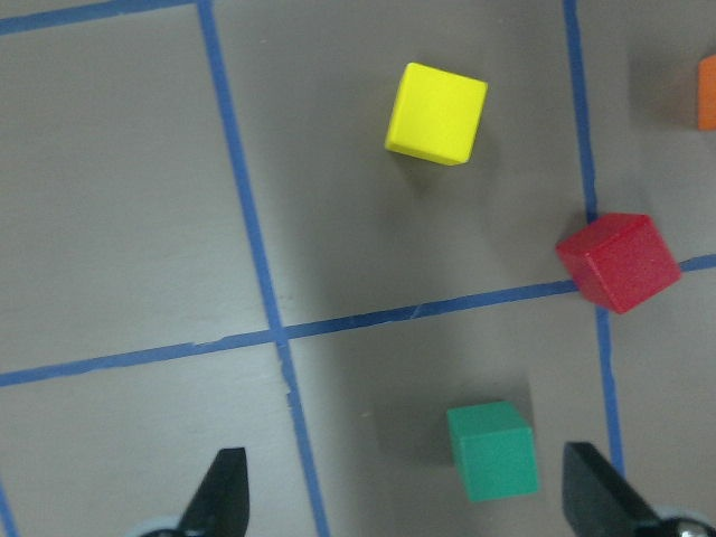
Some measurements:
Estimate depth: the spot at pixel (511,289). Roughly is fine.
15 inches
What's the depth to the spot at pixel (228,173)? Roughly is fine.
14 inches
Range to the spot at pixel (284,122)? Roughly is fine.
14 inches
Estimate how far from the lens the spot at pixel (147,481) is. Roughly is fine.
16 inches
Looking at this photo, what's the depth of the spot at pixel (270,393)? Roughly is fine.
15 inches
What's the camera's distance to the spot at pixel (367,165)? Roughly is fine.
14 inches
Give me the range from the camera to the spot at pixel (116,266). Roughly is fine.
15 inches
